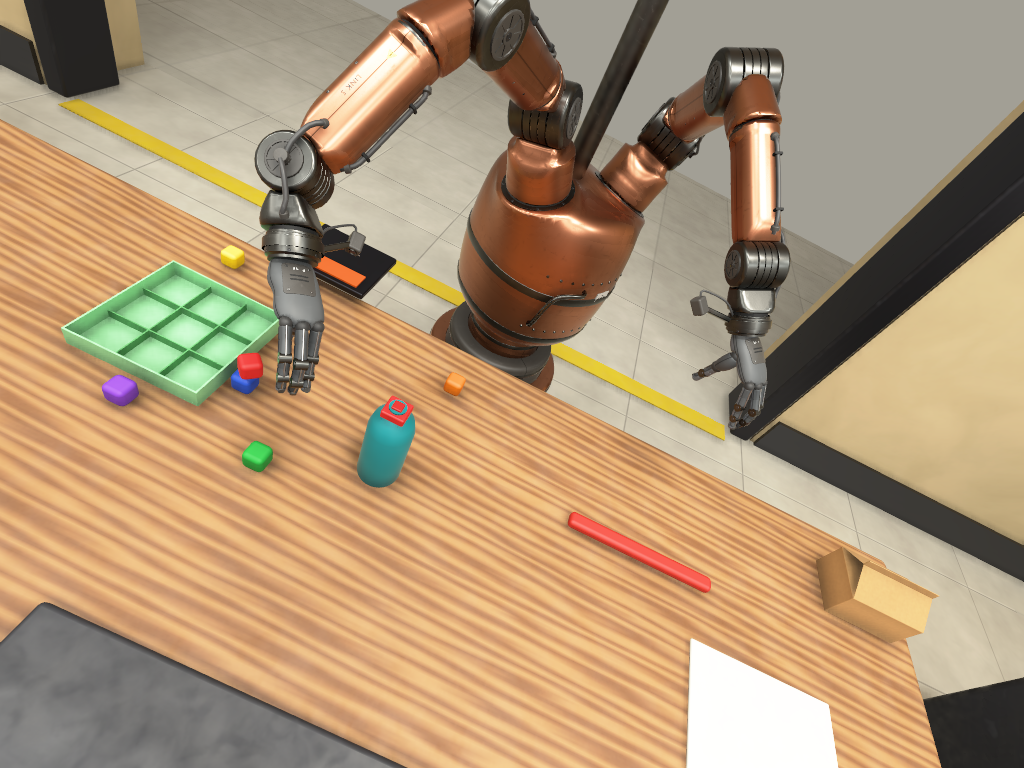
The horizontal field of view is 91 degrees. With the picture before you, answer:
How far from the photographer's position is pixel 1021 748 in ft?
4.088

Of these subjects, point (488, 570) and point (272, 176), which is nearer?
point (272, 176)

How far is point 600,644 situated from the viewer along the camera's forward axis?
0.773 m

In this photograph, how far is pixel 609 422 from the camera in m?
2.220

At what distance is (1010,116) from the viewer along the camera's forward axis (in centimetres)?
185.7

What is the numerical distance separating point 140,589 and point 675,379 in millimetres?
2383

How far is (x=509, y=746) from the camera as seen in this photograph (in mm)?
645

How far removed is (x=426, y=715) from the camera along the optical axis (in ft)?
2.084

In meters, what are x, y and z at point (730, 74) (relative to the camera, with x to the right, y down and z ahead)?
(0.324, -0.459, 0.752)

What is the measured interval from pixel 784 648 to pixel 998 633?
7.343 ft

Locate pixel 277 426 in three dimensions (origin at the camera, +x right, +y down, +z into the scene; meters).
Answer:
(-0.377, 0.068, 0.815)

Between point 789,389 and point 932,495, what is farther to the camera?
point 932,495

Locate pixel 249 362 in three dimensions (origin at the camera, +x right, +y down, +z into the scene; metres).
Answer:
(-0.411, -0.034, 0.793)

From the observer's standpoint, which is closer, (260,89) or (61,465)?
(61,465)

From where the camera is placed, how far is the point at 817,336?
2139mm

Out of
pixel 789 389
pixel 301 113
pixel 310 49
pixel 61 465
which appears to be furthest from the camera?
pixel 310 49

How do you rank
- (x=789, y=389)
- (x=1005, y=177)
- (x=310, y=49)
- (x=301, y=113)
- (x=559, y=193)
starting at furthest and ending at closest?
1. (x=310, y=49)
2. (x=301, y=113)
3. (x=789, y=389)
4. (x=1005, y=177)
5. (x=559, y=193)

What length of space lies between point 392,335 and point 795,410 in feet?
6.573

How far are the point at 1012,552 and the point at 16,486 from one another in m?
3.599

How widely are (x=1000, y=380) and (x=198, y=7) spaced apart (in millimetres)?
4929

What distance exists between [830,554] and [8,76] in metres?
3.612

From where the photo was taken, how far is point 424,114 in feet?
11.736

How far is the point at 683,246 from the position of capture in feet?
12.117
